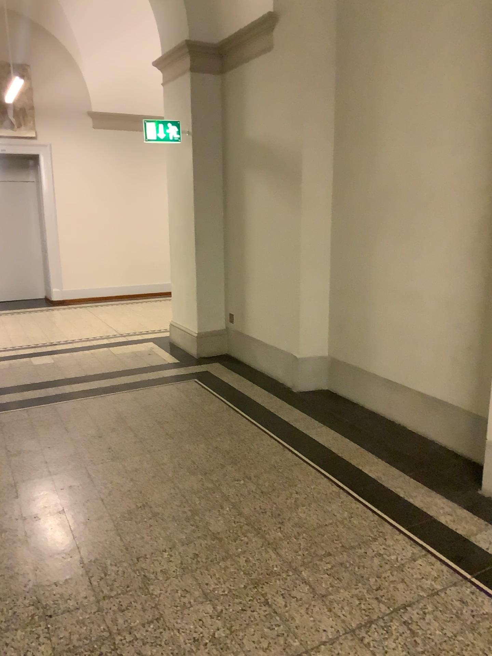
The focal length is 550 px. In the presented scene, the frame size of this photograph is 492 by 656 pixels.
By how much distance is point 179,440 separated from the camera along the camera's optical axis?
12.0ft

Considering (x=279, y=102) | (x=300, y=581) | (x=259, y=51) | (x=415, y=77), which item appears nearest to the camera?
(x=300, y=581)

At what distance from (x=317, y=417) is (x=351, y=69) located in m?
2.58

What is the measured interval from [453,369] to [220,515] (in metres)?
1.74

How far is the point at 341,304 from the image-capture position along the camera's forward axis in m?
4.44

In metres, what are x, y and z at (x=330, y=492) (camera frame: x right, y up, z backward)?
(0.47, -0.94, -3.00)

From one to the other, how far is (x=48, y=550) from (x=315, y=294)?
2.83 meters

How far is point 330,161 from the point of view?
4.32 meters

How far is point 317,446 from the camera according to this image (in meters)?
3.57

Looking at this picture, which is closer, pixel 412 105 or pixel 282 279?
pixel 412 105

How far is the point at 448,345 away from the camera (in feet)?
11.4

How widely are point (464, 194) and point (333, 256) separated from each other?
54.3 inches

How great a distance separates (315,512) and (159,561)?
84 cm

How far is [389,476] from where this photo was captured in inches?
124

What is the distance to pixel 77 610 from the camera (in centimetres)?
213

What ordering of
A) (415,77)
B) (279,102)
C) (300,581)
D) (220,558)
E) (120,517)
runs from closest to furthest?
1. (300,581)
2. (220,558)
3. (120,517)
4. (415,77)
5. (279,102)

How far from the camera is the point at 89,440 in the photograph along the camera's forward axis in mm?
3639

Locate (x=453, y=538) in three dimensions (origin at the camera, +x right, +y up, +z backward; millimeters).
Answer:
(984, -1026, -2572)

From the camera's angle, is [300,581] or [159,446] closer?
[300,581]

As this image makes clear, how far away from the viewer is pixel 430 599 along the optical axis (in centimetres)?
217

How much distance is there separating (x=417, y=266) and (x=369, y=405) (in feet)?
3.92

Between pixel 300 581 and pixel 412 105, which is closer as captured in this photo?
pixel 300 581

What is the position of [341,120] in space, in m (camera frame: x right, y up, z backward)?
(0.74, 1.54, -4.19)
